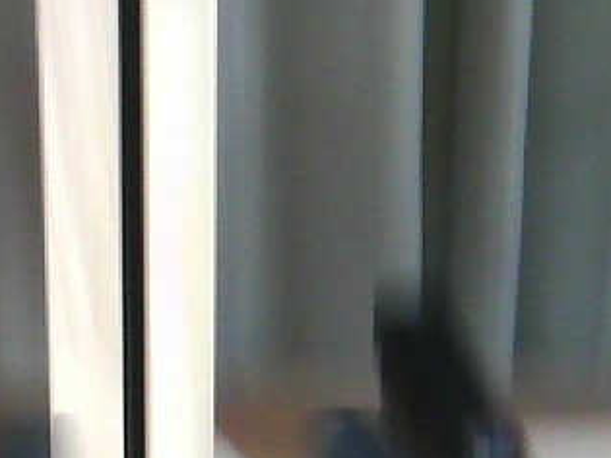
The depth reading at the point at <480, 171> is 27.2 inches.
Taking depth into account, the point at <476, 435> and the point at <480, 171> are 14.7 inches apart.
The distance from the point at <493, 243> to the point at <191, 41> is 20.9 inches.
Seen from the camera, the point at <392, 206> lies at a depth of 27.0 inches.
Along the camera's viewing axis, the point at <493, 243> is 27.6 inches out.
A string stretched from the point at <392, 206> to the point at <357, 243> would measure 1.4 inches.
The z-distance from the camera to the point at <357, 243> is 27.1 inches.
